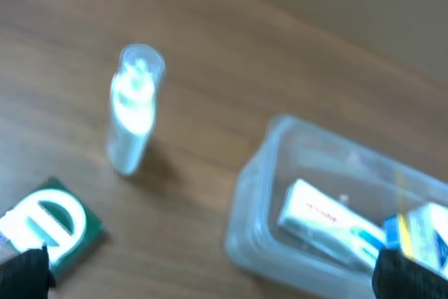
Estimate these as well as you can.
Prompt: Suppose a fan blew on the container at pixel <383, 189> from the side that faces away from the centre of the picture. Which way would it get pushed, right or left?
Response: left

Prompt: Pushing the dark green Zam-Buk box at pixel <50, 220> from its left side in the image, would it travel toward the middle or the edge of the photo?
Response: the middle

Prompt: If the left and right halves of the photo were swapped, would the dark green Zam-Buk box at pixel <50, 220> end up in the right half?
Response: yes

